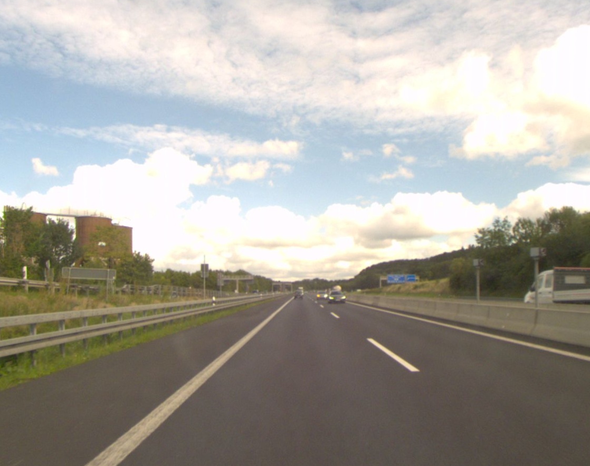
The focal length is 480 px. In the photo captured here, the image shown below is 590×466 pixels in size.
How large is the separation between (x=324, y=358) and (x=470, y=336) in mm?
6284

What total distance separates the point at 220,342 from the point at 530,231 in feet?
190

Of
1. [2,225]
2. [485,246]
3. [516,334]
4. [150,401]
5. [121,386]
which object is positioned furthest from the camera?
[485,246]

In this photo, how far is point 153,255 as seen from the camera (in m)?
77.5

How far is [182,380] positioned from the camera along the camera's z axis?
8992 mm

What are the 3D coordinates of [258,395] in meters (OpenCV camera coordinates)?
(-0.57, 2.61, 7.40)

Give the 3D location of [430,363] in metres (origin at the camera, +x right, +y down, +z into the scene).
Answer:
(2.92, 2.84, 10.01)

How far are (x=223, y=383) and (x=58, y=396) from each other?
2784 mm

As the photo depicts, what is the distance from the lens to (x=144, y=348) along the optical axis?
14467mm

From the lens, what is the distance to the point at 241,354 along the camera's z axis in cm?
1227

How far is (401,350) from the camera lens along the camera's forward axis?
12281mm

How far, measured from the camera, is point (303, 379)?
28.3ft

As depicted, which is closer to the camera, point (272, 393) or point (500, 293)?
point (272, 393)

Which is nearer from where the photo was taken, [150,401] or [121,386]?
[150,401]

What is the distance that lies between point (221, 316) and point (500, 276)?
4678 centimetres

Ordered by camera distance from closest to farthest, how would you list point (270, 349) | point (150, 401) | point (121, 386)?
point (150, 401) → point (121, 386) → point (270, 349)

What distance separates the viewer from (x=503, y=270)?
210 ft

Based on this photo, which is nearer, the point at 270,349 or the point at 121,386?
the point at 121,386

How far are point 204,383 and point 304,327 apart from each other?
11.9m

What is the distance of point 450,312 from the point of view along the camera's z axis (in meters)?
21.6

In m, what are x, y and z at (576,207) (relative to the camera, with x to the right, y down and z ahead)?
(27.90, -2.32, 48.16)

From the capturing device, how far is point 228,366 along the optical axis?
10.3m

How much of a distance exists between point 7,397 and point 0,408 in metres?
1.25
